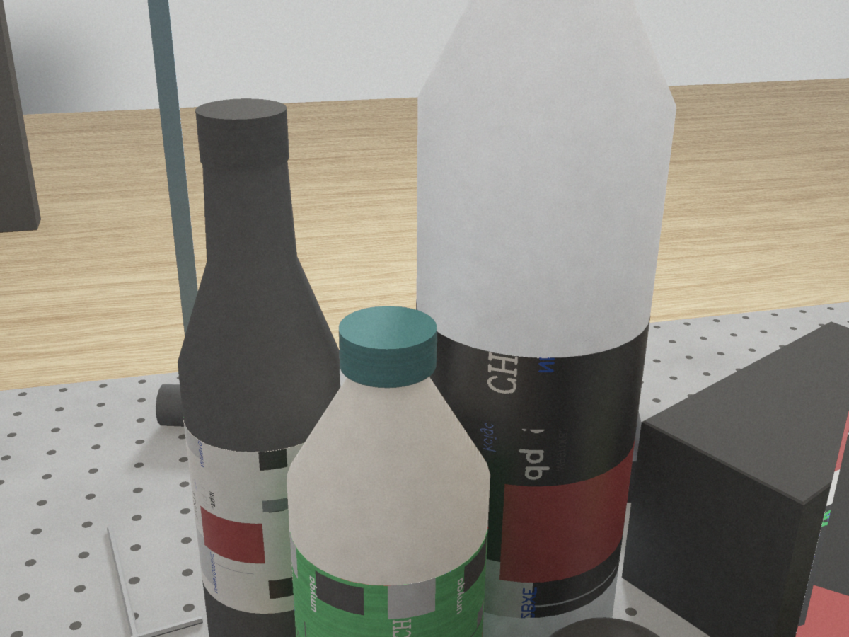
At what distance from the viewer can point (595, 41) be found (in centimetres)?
28.9

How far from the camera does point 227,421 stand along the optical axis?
33.4 cm

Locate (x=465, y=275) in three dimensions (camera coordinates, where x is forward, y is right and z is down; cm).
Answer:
(31.8, 1.4, -1.4)

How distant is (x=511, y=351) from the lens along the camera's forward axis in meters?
0.32

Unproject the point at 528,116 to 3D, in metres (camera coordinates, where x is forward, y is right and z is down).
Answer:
(0.288, 0.032, -0.061)

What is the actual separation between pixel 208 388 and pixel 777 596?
0.786 feet

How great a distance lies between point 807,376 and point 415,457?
0.25 metres

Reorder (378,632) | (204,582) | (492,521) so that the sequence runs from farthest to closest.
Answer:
(204,582), (492,521), (378,632)

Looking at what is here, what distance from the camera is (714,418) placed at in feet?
1.36

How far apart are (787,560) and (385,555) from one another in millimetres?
179

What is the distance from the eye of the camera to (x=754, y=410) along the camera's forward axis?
0.42m

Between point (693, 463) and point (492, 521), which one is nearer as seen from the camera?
point (492, 521)

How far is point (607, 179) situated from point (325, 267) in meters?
2.57

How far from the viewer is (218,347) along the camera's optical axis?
328 mm

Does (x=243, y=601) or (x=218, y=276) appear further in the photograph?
(x=243, y=601)

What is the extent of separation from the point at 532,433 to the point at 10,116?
2.98 metres

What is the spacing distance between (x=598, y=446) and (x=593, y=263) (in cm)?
7.4

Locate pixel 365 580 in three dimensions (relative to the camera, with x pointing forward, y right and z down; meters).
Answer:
(0.289, -0.018, 0.080)

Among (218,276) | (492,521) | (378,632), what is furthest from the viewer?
(492,521)

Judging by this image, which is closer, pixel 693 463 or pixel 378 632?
pixel 378 632

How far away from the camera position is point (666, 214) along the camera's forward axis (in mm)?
3305

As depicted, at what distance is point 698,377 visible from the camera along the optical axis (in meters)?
0.63

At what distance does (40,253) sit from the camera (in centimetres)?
291.1
